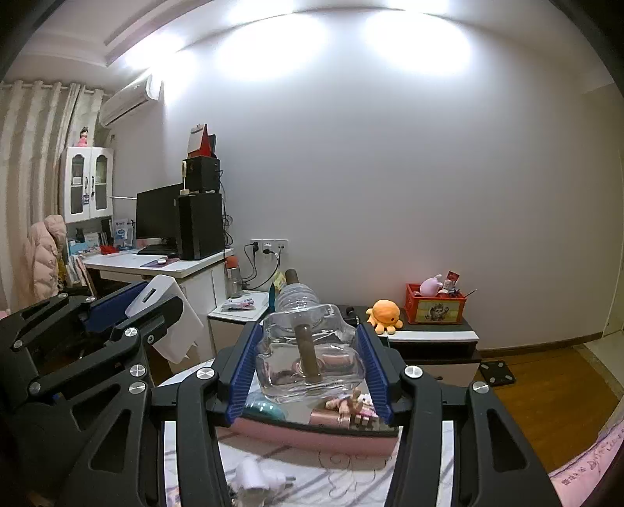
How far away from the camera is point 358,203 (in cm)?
130.7

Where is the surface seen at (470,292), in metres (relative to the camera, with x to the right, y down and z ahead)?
(1.040, 0.161, 1.270)

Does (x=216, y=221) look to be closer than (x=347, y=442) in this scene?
No

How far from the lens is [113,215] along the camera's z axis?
1768 mm

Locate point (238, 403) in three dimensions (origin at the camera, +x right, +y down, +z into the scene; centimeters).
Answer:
(-2.4, 4.8, 7.3)

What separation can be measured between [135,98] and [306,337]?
2.395 meters

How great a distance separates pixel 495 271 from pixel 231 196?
1790 mm

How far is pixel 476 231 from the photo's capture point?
3.887 ft

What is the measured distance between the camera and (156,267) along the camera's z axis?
1.110 metres

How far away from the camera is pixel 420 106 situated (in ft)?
3.510

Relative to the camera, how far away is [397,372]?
7.6 cm

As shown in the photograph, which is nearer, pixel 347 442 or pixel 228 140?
pixel 347 442

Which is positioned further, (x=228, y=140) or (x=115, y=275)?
(x=228, y=140)

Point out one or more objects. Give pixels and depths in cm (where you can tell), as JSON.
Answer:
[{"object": "clear glass bottle", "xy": [307, 351]}, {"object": "low cabinet", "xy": [433, 339], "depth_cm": 101.9}, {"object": "white desk", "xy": [163, 265], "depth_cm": 111.9}, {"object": "orange plush octopus", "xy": [384, 314], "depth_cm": 112.4}, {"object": "pink box", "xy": [312, 436], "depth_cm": 24.6}, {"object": "patterned bedsheet", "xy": [351, 479]}]

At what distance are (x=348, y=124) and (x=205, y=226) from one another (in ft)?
3.314

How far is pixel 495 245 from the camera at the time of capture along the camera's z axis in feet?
3.847

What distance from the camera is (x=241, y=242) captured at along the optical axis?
1514 millimetres

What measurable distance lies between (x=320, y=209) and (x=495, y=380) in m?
1.583
